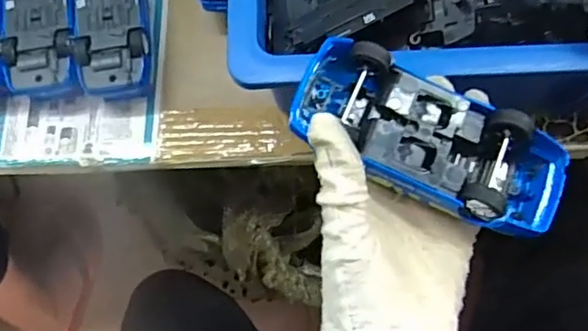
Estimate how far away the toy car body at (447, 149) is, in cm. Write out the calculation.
Edge pixels: (303, 77), (562, 198)
Physical size ≈ 13.7 cm
Apparent size = √((562 - 303)² + (198 - 77)²) = 286 px
Focal length ≈ 570 px
Distance = focal length × physical size / apparent size = 570 × 13.7 / 286 = 27.3 cm
